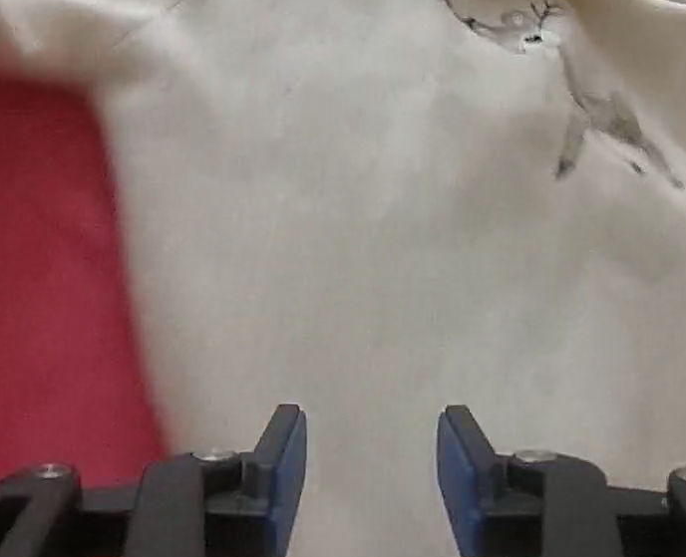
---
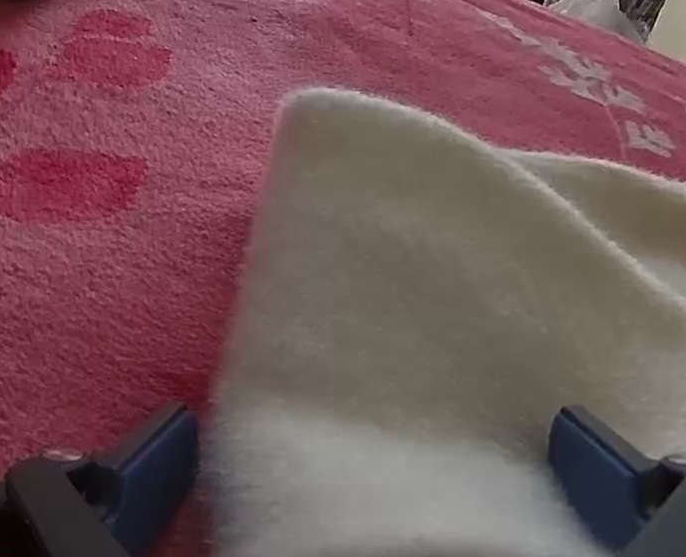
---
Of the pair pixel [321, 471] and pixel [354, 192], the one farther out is pixel [354, 192].
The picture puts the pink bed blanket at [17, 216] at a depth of 0.184 m.
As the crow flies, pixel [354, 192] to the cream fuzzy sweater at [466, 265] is 0.031 m.
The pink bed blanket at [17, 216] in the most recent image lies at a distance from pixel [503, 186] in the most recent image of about 0.126 m.
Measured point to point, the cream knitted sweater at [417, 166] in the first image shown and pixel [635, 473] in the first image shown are 0.155 m apart.
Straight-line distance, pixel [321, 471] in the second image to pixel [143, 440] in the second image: 0.031 m.
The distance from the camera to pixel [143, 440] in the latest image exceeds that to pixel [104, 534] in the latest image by 0.035 m.
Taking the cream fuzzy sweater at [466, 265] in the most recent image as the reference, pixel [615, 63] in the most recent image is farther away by 0.337 m.
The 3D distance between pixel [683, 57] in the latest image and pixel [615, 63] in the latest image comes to 1.240 m.
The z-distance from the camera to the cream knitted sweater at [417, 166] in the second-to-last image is 0.309 m.
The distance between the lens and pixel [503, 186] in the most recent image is 0.181 m.
